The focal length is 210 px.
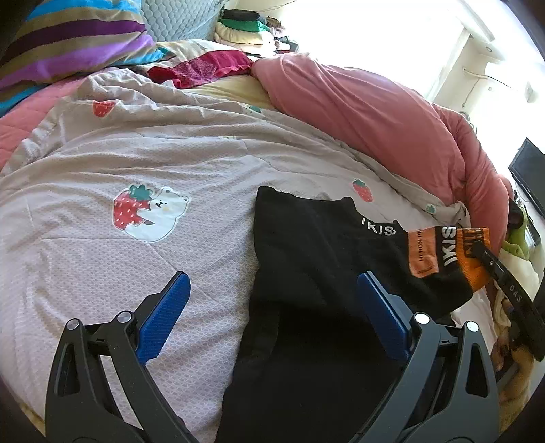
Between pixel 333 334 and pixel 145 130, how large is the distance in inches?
16.09

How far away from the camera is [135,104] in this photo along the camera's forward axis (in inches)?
11.65

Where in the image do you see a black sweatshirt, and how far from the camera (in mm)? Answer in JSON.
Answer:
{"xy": [306, 258], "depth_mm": 227}

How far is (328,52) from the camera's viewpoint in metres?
2.021

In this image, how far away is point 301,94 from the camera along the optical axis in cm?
50.2

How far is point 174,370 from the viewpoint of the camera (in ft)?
0.376

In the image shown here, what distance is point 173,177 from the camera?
26.5 centimetres

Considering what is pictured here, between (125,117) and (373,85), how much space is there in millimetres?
596

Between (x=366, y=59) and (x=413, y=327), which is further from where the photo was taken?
(x=366, y=59)

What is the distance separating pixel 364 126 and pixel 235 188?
1.293 ft

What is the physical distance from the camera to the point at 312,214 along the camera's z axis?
29.6 centimetres

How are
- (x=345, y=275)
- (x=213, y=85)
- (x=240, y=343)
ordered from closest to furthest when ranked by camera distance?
(x=240, y=343), (x=345, y=275), (x=213, y=85)

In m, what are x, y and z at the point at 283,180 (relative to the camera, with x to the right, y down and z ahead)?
(0.019, -0.061, 0.346)

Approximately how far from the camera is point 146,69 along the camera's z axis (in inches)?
16.15

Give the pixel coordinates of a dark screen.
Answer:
(527,173)

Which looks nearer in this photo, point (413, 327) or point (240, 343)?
point (413, 327)

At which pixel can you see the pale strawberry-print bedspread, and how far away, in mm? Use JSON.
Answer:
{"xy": [143, 163], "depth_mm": 253}

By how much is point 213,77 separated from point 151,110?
416 mm

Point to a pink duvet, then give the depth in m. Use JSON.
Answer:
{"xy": [368, 112], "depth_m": 0.454}

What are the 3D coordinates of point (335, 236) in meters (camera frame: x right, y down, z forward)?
(0.091, 0.028, 0.291)

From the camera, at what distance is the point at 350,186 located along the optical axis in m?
0.430
